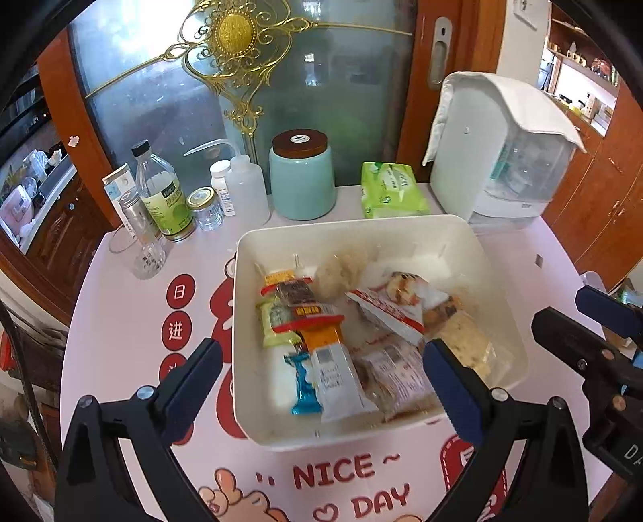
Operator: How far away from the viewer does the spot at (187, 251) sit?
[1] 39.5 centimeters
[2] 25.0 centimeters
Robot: [1] 39.5 centimeters
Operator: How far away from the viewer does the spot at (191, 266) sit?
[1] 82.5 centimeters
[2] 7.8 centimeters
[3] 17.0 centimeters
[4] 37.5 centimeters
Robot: [4] 37.5 centimeters
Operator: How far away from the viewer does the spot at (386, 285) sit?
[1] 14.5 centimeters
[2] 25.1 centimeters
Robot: [2] 25.1 centimeters
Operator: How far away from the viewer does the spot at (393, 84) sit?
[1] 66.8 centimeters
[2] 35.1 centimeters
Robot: [2] 35.1 centimeters
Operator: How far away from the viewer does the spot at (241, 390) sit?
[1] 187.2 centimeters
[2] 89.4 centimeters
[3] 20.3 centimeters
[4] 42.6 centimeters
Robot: [3] 20.3 centimeters
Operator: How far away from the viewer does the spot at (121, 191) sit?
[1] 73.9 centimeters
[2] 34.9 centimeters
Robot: [2] 34.9 centimeters
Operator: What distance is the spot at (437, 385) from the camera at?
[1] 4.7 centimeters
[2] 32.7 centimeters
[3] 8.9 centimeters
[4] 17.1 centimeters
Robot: [3] 8.9 centimeters
